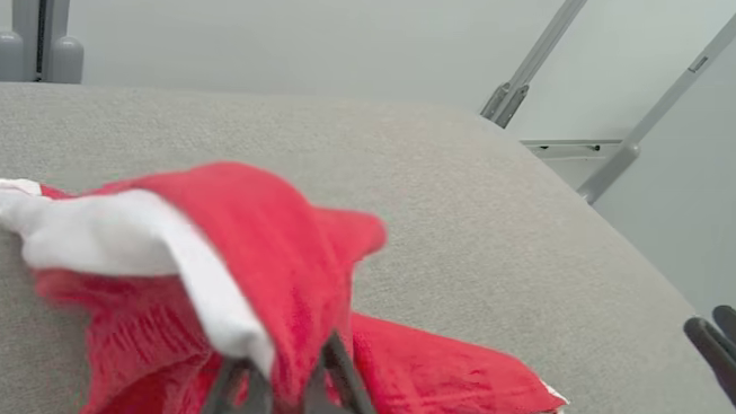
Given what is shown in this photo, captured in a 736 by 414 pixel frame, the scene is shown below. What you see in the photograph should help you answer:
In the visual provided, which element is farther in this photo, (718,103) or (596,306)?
(718,103)

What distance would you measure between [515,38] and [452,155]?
29.77 inches

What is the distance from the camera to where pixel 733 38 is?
46.58 inches

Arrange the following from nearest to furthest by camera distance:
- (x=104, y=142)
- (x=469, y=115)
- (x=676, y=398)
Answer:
(x=104, y=142) < (x=676, y=398) < (x=469, y=115)

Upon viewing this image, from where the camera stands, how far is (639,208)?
132.3 cm

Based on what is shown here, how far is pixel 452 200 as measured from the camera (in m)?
0.522

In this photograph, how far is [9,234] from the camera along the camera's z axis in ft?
0.904

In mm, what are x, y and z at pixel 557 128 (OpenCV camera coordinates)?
(522, -213, 1664)

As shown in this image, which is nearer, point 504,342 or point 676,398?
point 504,342

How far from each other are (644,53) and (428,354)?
155.3 centimetres

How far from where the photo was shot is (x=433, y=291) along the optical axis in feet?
1.315

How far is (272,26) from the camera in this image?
89.3cm

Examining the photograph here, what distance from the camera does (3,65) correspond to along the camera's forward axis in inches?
26.47

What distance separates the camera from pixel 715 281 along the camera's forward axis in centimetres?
114.7

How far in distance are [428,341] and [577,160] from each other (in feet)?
5.361

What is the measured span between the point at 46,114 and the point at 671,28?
5.335 feet

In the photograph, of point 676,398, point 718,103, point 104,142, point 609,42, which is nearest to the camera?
point 104,142

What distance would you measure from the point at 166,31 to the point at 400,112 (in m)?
0.373

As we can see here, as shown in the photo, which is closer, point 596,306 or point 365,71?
point 596,306

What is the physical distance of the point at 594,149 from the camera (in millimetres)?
1907

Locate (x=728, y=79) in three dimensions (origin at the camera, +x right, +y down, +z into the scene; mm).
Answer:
(692, -240, 1184)

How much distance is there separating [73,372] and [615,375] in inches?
15.33

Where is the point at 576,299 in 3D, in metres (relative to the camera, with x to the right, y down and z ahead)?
(0.178, 0.081, 0.492)
